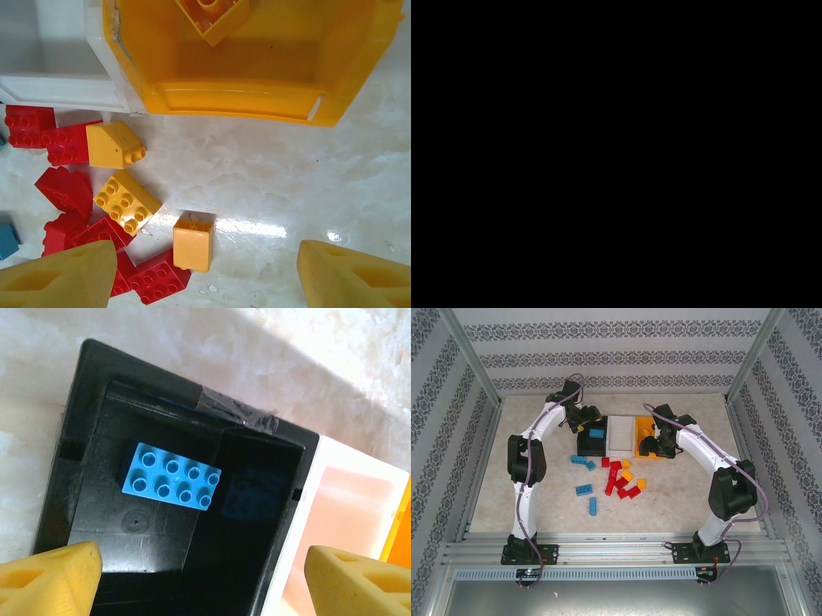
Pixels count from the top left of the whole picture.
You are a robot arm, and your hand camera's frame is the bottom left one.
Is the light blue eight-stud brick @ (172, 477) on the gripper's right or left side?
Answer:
Left.
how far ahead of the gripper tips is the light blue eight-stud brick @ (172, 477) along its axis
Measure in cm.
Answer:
~7.1 centimeters.
